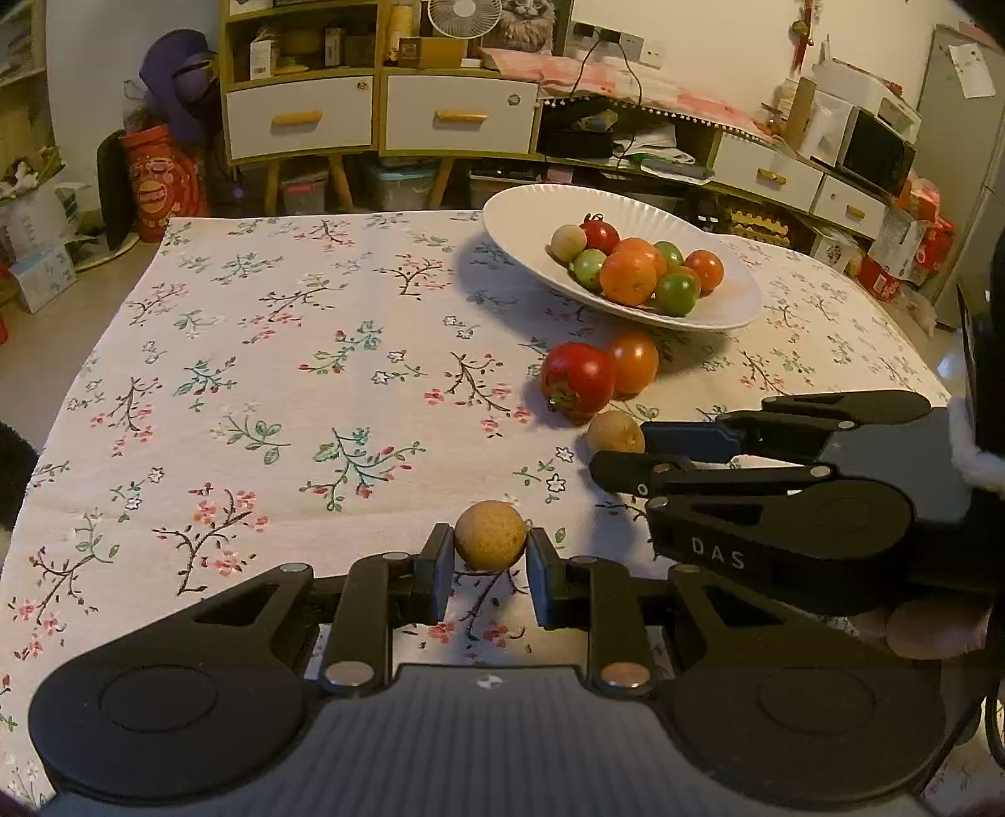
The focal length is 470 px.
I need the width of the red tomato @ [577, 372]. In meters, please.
0.038

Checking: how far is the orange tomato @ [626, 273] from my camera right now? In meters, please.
0.267

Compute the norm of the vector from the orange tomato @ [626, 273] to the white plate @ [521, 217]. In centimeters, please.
10.3

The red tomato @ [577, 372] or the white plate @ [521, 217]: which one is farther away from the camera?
white plate

